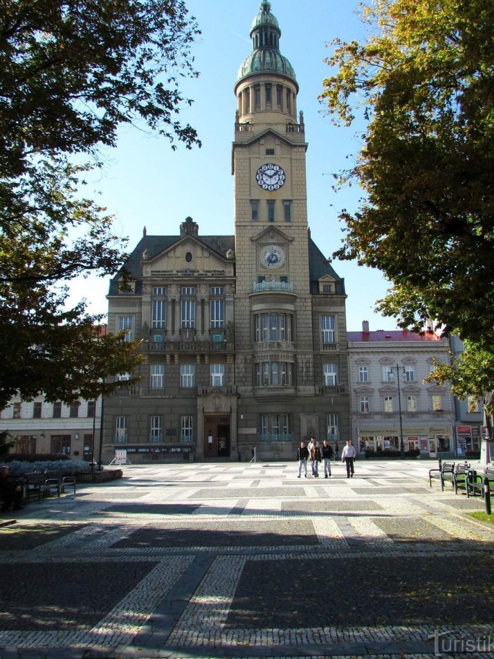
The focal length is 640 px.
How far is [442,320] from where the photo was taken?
39.6 feet

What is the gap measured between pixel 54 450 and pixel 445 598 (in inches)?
2157

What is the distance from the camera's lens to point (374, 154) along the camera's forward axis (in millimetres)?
11322

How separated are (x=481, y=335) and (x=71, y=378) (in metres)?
8.71

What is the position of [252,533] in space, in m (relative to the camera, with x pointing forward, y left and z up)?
(13.36, -0.12, -4.18)

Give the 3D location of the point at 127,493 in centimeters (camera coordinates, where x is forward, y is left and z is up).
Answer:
(2319, 424, -584)

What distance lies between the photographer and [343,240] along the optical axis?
12.9 m

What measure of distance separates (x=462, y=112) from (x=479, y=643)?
757cm

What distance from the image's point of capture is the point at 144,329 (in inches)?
2185

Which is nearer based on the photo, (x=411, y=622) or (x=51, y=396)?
(x=411, y=622)

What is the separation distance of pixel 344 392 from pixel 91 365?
4271cm

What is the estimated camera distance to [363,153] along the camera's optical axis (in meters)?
11.7

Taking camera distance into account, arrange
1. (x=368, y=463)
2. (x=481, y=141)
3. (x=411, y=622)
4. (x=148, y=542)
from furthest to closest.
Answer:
(x=368, y=463)
(x=148, y=542)
(x=481, y=141)
(x=411, y=622)

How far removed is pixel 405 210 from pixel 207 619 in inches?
270

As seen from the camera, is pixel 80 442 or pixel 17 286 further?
pixel 80 442

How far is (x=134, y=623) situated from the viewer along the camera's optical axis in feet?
24.6

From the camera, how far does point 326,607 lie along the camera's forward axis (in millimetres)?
7872

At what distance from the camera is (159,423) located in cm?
5458

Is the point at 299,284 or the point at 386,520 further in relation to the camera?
the point at 299,284

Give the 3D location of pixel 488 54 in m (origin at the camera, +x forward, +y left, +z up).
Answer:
(9.34, -3.63, 4.15)

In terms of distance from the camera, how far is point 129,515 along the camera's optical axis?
17.0 m

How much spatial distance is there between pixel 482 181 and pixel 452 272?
2189mm

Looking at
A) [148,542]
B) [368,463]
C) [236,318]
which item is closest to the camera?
[148,542]
